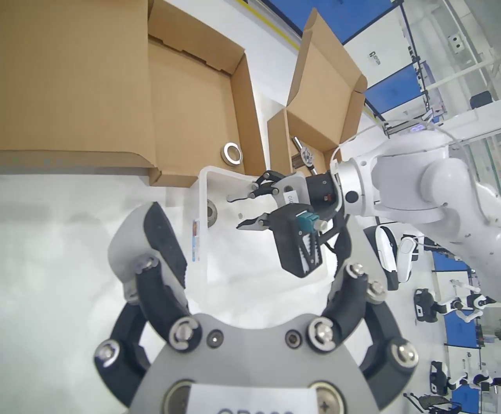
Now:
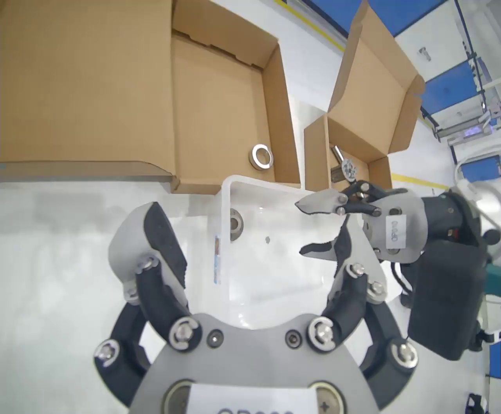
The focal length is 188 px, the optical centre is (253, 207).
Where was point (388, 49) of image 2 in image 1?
[336, 52]
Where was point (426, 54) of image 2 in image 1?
[375, 58]
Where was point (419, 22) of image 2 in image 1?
[370, 27]
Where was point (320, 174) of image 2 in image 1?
[283, 161]
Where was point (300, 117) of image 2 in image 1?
[263, 110]
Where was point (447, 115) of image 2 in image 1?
[395, 114]
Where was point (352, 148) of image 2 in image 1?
[309, 139]
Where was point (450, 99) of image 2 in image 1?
[398, 99]
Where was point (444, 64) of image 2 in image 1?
[392, 67]
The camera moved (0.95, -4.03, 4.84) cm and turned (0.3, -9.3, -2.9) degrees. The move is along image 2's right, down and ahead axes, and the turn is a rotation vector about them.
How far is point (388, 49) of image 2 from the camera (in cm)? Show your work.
Same point in image 1: (336, 52)
Lens distortion: too large to triangulate
Depth ≈ 43.5 cm
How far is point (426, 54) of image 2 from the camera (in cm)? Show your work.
Same point in image 1: (375, 58)
Lens distortion: too large to triangulate
Depth ≈ 231.3 cm
